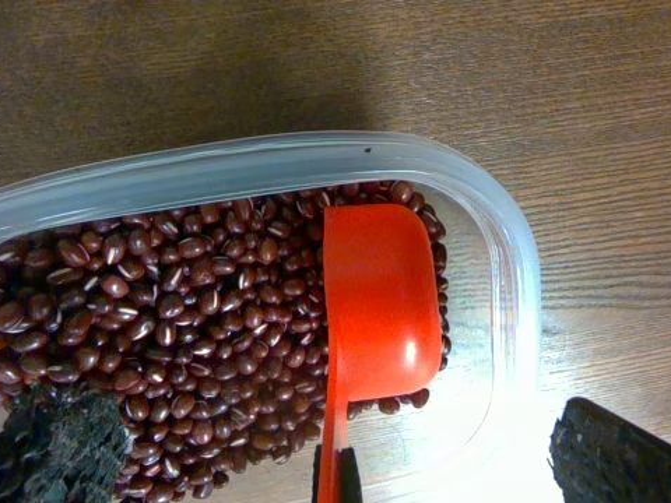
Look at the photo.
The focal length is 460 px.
The distance between the lens and point (475,267) is 20 cm.
Comparing how far point (628,148) and point (266,305) are from the camera, the farther is point (628,148).
The range from the camera to point (14,296) is 12 cm.
